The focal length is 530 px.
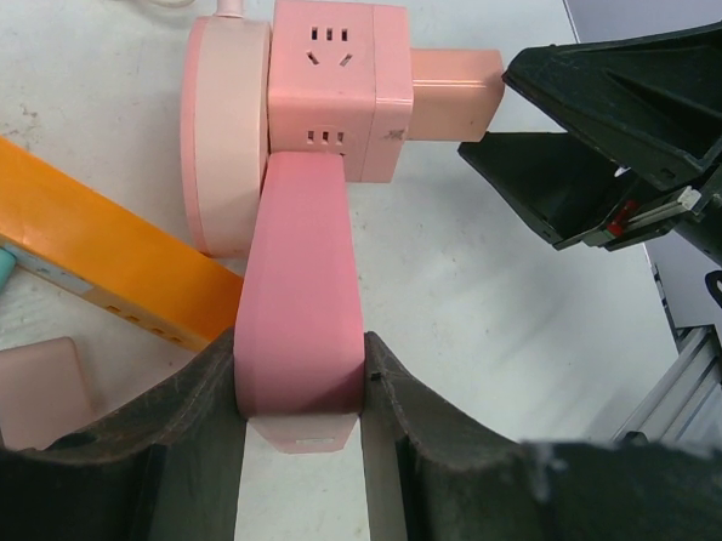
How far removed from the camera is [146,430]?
77 millimetres

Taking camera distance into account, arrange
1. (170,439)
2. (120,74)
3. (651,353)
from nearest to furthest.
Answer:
(170,439) → (120,74) → (651,353)

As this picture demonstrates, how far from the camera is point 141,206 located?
0.246 m

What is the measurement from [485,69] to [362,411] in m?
0.166

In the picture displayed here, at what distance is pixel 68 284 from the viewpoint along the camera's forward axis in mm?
209

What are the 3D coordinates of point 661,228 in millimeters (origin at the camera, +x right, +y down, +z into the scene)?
(130, -18, 237)

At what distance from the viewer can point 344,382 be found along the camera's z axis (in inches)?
5.17

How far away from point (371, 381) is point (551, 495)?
0.081m

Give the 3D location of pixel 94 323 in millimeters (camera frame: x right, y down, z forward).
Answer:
(-120, 24, 226)

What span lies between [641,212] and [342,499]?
8.34 inches

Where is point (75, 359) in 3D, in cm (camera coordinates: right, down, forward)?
(-11.3, 3.5, 19.8)

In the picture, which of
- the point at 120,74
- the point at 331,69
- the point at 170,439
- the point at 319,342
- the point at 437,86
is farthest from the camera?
the point at 120,74

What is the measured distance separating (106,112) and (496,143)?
0.671 ft

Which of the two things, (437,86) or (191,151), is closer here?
(191,151)

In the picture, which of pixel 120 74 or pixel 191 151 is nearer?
pixel 191 151

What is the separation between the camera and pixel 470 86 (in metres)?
0.229

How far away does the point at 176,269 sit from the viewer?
0.697 feet

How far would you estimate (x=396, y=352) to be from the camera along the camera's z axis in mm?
333

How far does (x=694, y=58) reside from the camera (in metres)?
0.215

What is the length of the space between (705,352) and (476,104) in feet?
1.761

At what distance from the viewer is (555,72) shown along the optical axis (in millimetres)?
213

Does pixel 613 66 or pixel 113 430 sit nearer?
pixel 113 430

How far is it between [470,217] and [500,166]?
10.0 centimetres
